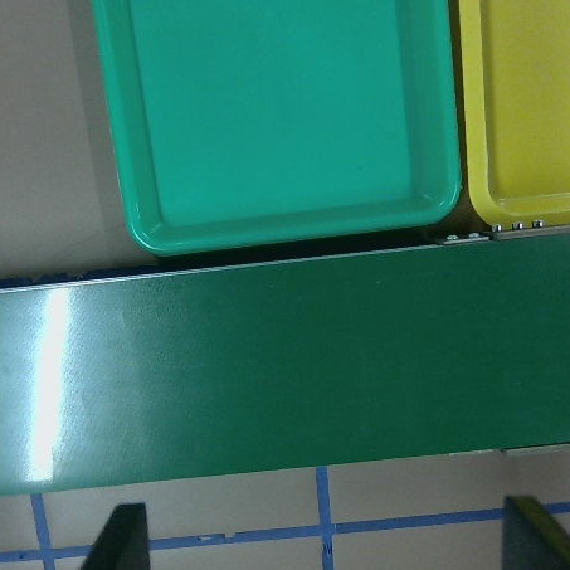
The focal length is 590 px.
I can touch the green tray seen at (288,120) with my fingertips by moving 0.005 meters left, 0.165 meters up and 0.311 meters forward.
